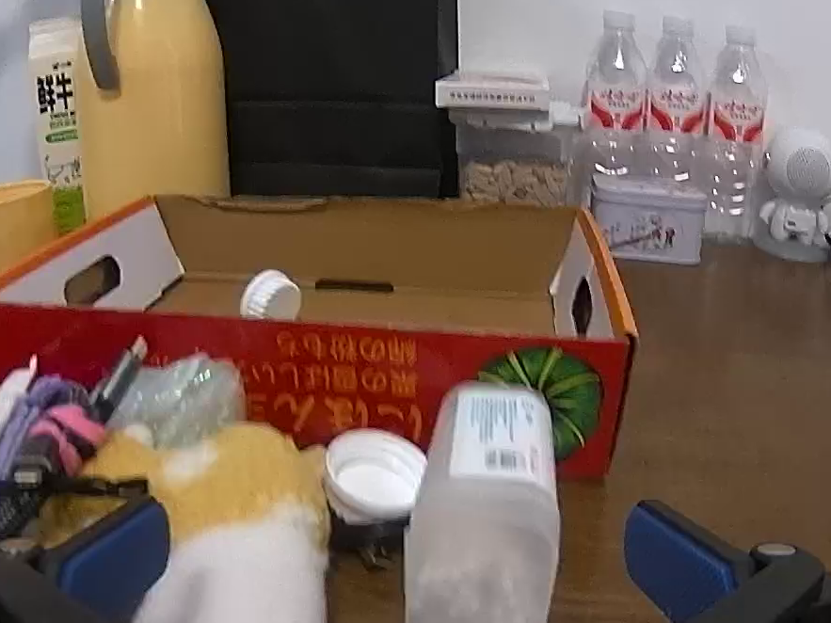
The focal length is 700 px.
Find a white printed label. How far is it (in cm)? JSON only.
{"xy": [502, 436], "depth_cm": 21.6}
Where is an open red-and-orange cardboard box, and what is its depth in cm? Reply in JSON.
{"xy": [305, 357], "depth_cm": 29.0}
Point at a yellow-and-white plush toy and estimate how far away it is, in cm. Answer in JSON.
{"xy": [234, 545], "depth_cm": 19.0}
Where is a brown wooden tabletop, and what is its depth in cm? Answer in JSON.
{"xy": [823, 375], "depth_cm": 39.2}
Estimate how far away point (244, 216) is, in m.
0.51
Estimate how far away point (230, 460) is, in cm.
21.4
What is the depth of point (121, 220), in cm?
46.5
